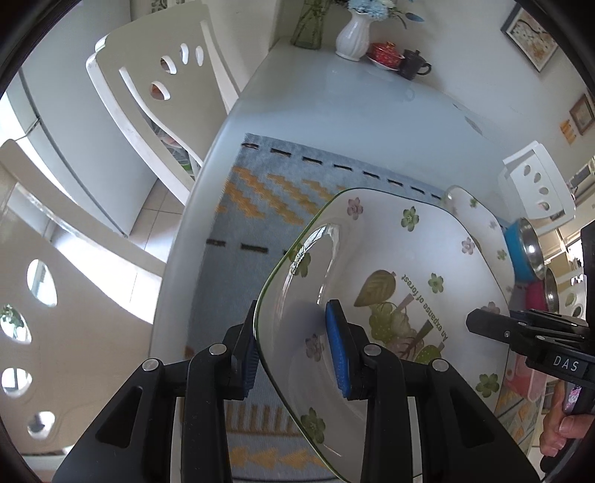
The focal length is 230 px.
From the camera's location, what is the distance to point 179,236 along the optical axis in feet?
0.650

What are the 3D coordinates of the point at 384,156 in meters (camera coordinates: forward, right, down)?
(0.299, 0.132, -0.134)

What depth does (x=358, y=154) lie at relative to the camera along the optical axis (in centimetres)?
28.8

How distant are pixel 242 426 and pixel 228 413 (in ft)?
0.056

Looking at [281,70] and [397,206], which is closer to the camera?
[397,206]

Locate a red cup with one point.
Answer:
[385, 51]

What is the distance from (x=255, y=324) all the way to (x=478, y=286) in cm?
17.8

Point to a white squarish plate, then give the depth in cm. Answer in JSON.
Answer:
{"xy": [394, 259], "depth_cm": 15.1}

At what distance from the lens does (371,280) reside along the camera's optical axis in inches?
5.60

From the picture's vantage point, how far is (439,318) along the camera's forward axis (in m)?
0.146

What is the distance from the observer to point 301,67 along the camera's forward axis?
0.390 metres

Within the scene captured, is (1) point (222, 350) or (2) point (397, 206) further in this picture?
(2) point (397, 206)

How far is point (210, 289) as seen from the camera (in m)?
0.186

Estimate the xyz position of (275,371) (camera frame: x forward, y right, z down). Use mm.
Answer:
(89, -9, 54)

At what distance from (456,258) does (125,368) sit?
35.9cm

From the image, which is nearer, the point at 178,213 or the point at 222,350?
the point at 222,350

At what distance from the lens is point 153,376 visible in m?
0.058

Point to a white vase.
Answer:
(353, 33)

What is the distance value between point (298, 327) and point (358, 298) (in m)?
0.048

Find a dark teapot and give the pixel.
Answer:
[412, 65]

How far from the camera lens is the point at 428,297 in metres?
0.149
